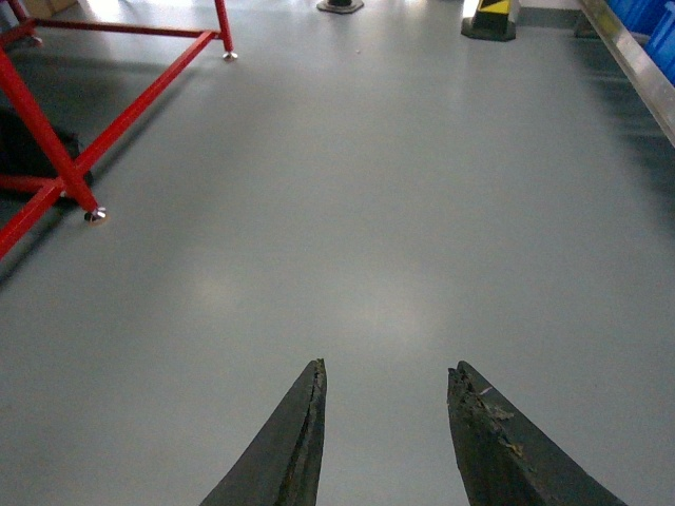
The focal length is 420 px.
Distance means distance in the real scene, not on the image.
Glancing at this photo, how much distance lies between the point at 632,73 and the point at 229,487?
215.2 centimetres

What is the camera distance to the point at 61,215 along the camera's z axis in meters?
1.56

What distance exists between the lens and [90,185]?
167.1cm

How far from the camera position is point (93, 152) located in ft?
5.16

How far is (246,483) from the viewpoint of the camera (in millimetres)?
67

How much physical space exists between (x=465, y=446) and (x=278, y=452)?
39mm

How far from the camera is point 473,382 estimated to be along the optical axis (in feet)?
0.28

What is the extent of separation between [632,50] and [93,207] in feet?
7.24

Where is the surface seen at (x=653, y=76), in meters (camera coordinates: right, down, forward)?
(1.149, -0.695, 1.550)

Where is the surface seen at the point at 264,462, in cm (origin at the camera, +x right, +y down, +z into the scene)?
(-1.3, 3.3, 6.9)

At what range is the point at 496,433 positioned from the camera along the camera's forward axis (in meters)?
0.07

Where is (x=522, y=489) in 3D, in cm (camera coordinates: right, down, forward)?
(2.9, 3.6, 6.7)

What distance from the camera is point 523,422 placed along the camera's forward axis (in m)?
0.07

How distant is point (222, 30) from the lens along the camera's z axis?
2310 mm

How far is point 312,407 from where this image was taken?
0.267ft
